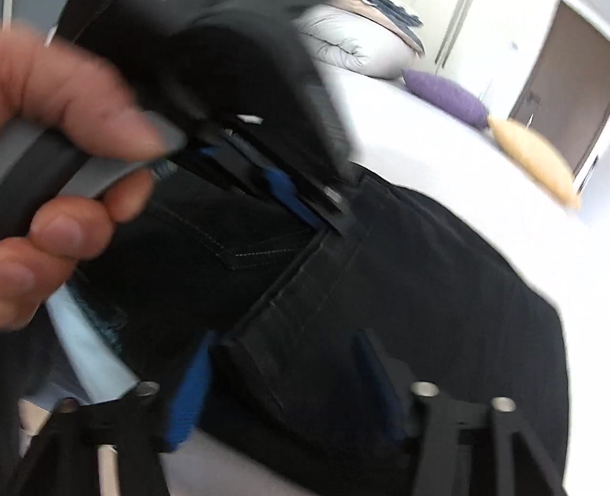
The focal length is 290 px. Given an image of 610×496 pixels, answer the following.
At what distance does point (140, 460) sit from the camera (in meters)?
0.047

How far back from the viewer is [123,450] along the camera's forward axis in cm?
4.8

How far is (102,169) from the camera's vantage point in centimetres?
7.3

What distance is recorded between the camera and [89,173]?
0.233 ft

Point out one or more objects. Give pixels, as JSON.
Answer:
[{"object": "brown door", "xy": [575, 87]}, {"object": "pants", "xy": [448, 308]}, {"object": "purple cushion", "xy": [445, 96]}]

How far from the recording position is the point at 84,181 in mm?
70

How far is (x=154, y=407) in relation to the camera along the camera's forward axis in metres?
0.067

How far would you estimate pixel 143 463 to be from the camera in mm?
47
